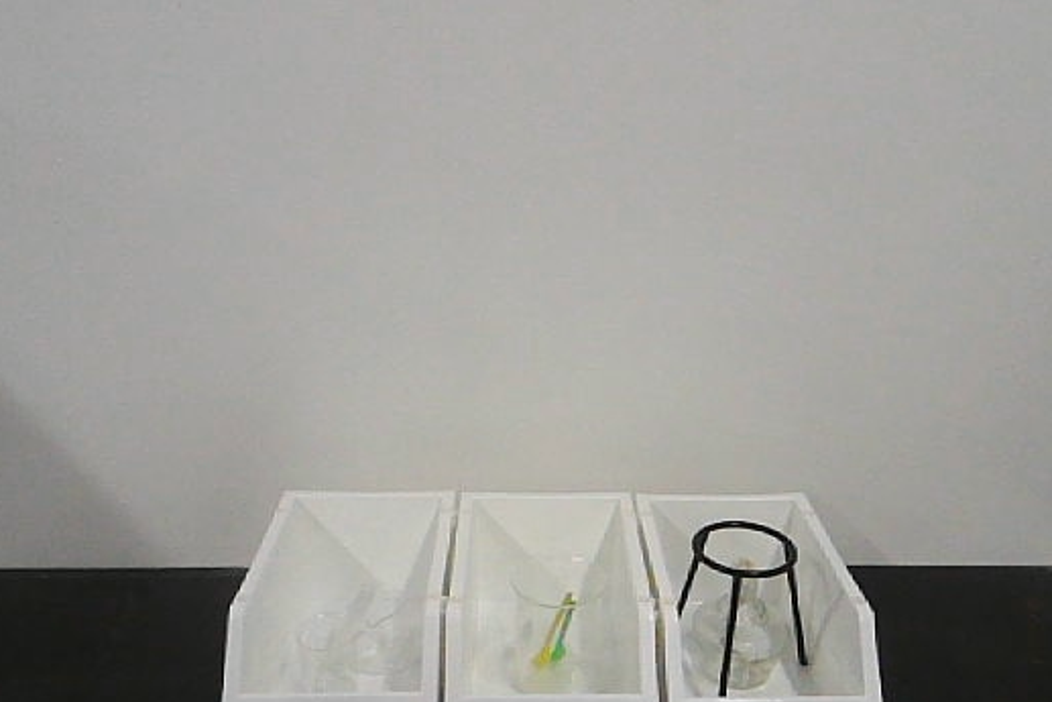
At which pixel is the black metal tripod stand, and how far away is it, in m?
(698, 546), 0.899 m
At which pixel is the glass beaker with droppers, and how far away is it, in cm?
(550, 603), 92.0 cm
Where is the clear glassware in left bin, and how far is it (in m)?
(336, 648), 0.858 m
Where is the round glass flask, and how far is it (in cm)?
(753, 662), 83.9 cm
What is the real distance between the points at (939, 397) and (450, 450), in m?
0.46
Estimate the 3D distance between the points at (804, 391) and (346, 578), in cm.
45.7
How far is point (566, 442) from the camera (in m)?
0.95
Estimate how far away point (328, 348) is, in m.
0.91
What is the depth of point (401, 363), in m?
0.91
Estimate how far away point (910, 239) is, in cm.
87.7
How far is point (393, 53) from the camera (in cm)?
80.9
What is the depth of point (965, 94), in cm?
82.6
